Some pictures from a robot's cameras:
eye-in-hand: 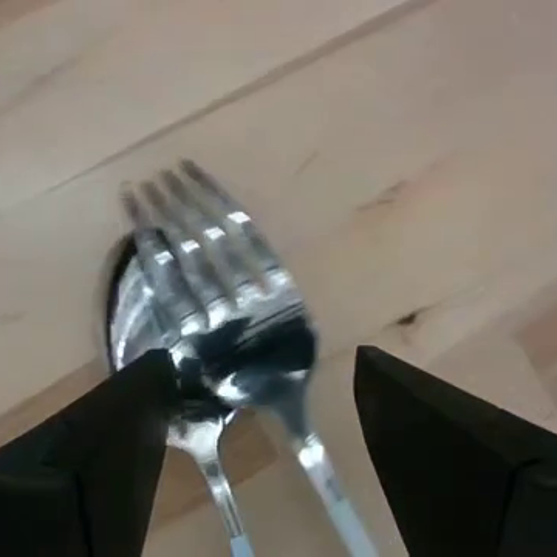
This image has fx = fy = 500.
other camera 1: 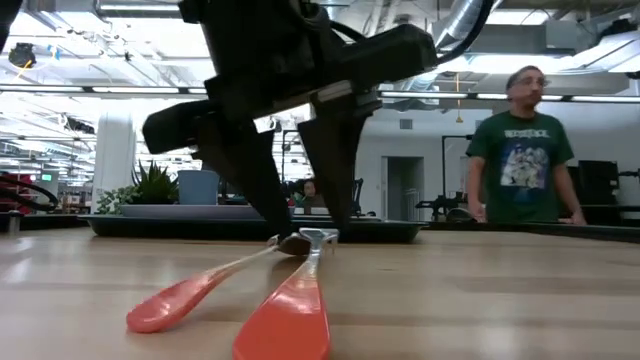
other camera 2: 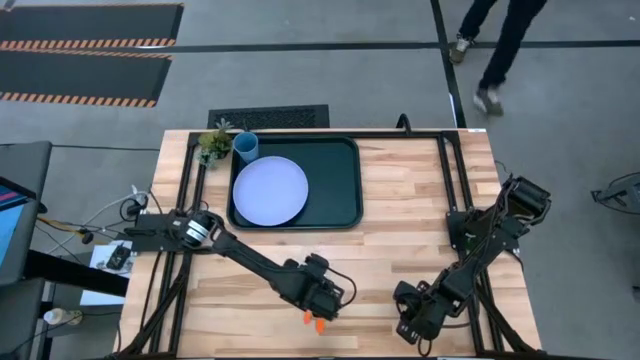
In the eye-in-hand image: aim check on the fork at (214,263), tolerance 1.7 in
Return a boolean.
true
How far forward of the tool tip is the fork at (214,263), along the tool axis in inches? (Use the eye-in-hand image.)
0.7 in
